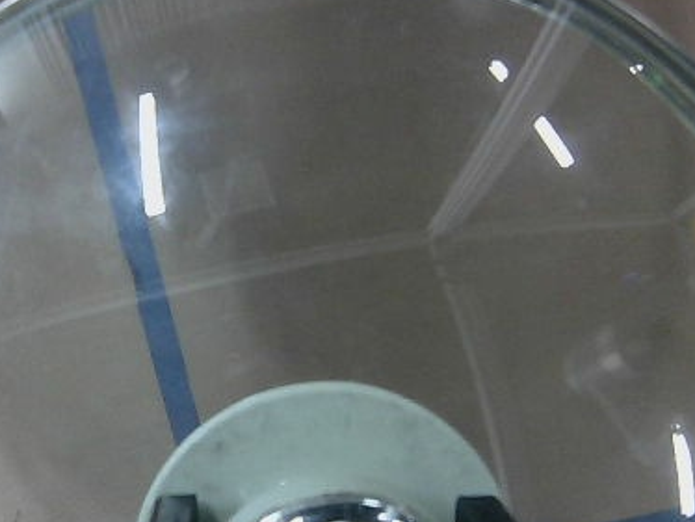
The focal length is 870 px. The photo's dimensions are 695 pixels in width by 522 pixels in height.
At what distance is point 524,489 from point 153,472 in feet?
0.437

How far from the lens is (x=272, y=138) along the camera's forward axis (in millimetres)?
284

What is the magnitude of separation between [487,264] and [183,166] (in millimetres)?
107

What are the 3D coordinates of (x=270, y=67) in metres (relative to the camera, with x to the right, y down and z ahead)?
(-0.025, -0.061, 0.279)

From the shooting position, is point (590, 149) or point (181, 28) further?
point (590, 149)

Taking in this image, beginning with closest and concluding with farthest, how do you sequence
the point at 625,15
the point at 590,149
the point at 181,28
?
the point at 625,15 → the point at 181,28 → the point at 590,149

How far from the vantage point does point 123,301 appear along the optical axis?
0.286 meters

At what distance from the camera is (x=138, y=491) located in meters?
0.295

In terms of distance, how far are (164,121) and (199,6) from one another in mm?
37

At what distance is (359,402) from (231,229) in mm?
151

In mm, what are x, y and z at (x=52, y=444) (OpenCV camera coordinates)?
(-101, 63, 289)

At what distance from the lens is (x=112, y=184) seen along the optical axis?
10.97 inches

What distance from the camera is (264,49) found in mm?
277

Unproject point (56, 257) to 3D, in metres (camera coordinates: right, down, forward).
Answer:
(-0.095, -0.001, 0.280)

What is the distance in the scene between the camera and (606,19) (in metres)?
0.188

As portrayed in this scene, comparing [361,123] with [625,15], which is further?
[361,123]

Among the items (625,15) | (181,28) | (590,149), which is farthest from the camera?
(590,149)

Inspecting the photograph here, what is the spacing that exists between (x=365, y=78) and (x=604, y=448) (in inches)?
6.12

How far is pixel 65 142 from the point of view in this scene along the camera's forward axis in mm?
274

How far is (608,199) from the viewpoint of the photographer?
0.300 m

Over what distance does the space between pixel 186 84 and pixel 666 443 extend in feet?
0.684

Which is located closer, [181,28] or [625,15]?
[625,15]

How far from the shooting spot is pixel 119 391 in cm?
29.0
